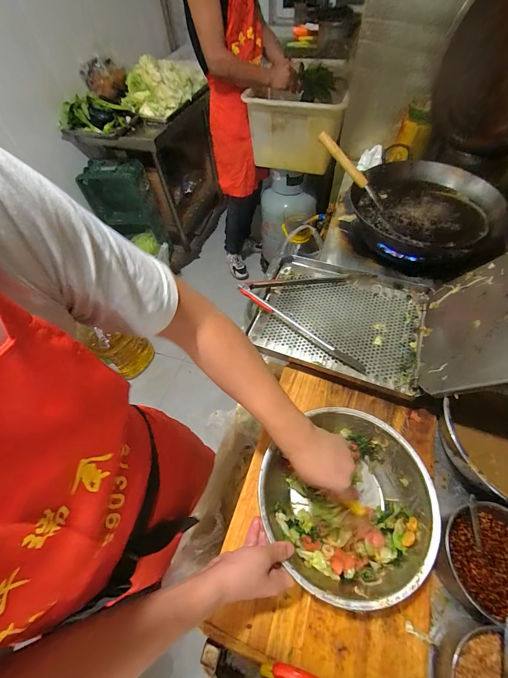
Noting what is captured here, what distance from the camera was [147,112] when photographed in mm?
1284

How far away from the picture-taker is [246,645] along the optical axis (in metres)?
0.428

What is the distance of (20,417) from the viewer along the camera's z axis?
180 mm

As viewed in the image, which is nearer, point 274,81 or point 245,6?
point 245,6

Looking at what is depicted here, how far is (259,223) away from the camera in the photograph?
190.7 cm

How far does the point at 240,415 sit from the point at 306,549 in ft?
1.193

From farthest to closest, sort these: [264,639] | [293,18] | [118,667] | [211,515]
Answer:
[293,18]
[211,515]
[264,639]
[118,667]

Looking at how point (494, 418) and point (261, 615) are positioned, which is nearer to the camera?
point (261, 615)

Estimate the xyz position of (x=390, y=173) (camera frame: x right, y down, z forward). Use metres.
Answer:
(0.456, -0.554, 0.951)

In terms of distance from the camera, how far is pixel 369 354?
0.643 m

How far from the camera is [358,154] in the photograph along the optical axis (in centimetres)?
118.6

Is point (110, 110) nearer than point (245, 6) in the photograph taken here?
No

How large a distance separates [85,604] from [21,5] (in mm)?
1786

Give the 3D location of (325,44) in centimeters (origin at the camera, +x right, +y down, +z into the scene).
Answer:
(22.8, -94.5, 91.4)

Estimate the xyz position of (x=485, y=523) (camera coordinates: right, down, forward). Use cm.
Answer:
(38.5, 30.7, 47.3)

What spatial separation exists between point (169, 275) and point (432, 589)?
626 mm

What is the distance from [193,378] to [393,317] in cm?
121.4

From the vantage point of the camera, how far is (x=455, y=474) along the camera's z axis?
0.561 m

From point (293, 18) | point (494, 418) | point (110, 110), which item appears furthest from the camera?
point (293, 18)

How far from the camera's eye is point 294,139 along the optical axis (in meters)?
1.135

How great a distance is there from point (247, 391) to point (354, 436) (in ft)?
0.937

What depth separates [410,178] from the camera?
3.053 ft

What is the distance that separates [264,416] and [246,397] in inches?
1.39
